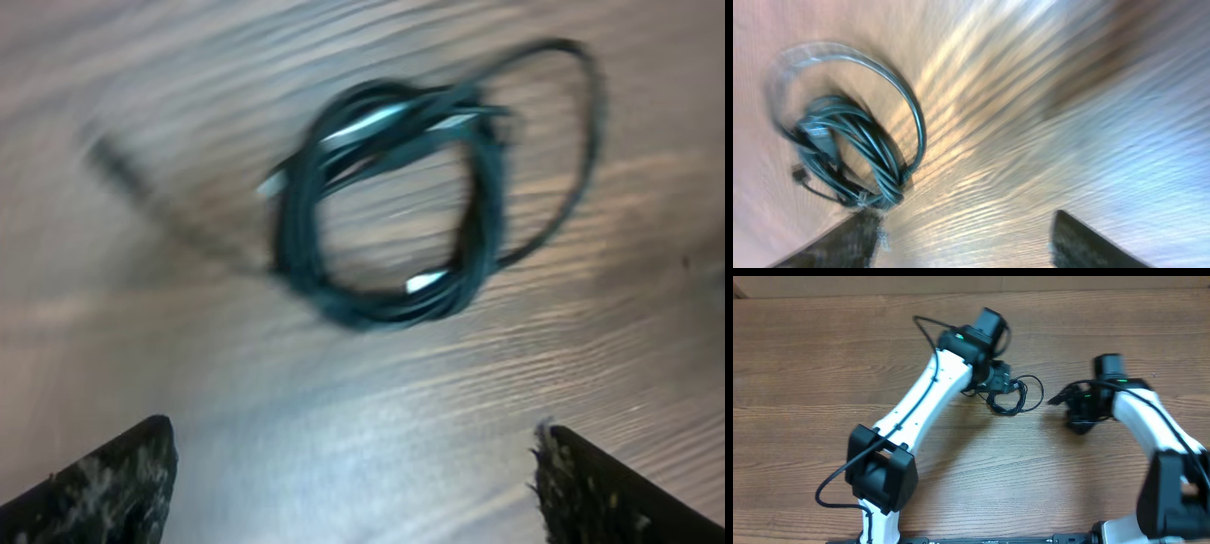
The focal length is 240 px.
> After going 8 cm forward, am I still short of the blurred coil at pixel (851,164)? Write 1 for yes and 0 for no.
1
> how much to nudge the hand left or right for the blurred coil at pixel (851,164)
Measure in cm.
Left 11.5 cm.
